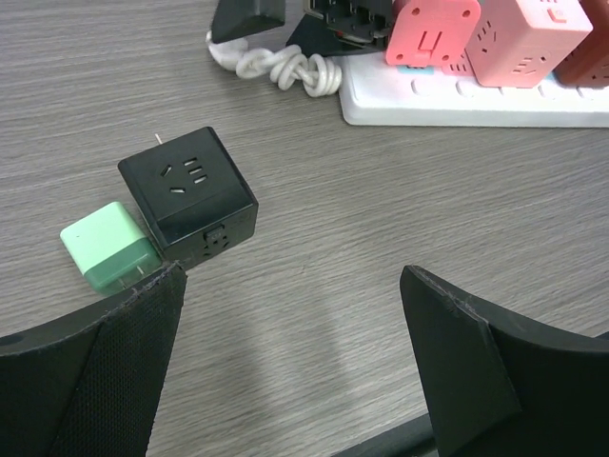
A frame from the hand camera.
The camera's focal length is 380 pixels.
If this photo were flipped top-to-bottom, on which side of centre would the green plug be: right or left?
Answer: Left.
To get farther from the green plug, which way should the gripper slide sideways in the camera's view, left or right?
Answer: Right.
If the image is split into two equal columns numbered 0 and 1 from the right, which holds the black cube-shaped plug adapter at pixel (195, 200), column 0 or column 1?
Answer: Column 1.
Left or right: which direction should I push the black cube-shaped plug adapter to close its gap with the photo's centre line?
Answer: Right.
